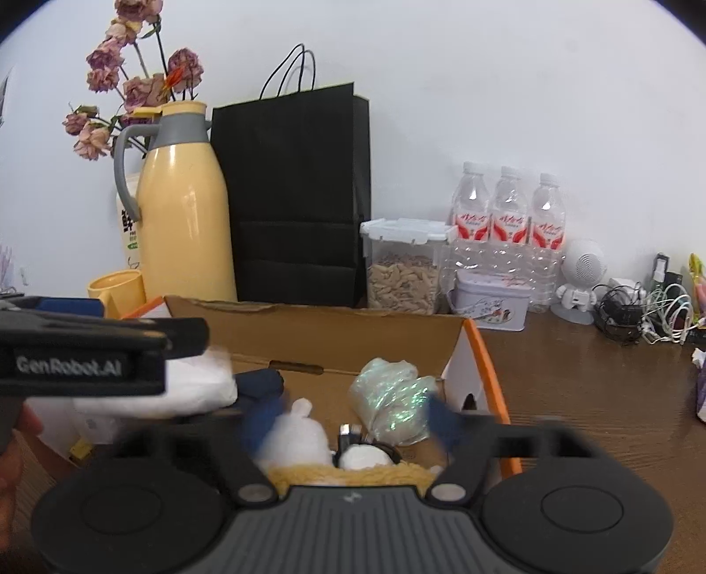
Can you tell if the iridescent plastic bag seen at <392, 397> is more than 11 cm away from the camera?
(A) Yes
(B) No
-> A
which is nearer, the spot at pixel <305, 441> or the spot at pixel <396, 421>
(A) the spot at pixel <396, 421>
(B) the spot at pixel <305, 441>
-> B
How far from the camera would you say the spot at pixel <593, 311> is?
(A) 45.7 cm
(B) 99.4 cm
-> A
